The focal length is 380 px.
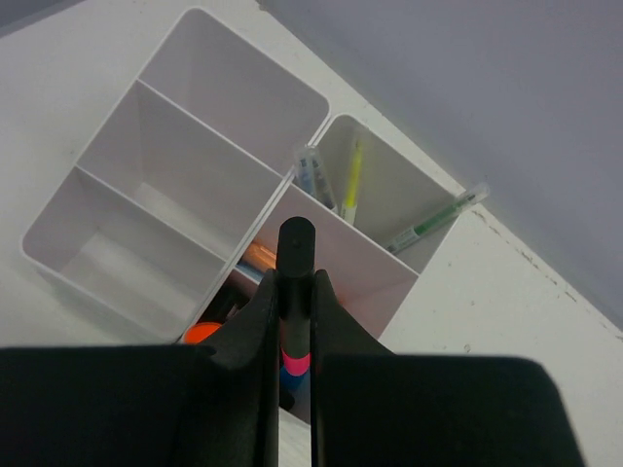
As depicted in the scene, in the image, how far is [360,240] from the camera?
21.9 centimetres

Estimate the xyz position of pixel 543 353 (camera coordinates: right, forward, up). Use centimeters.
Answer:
(23.4, 38.9, -12.1)

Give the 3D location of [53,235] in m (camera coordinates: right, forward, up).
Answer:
(-0.149, 0.212, 0.000)

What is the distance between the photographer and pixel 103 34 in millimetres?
327

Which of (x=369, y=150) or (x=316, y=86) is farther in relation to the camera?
(x=316, y=86)

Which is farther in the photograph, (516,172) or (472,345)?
(516,172)

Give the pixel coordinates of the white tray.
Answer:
(209, 127)

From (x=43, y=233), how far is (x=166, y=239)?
0.208ft

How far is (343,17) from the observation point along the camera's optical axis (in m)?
0.41

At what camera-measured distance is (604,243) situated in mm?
424

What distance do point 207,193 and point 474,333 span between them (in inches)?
10.96

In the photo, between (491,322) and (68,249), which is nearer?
(68,249)

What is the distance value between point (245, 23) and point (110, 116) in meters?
0.26

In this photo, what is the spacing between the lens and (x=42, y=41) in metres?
0.30

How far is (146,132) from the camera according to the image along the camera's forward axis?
0.759ft

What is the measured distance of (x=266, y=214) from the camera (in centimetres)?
20.4

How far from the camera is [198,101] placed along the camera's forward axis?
0.844 ft

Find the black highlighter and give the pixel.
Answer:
(297, 244)

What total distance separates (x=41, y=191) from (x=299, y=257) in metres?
0.24
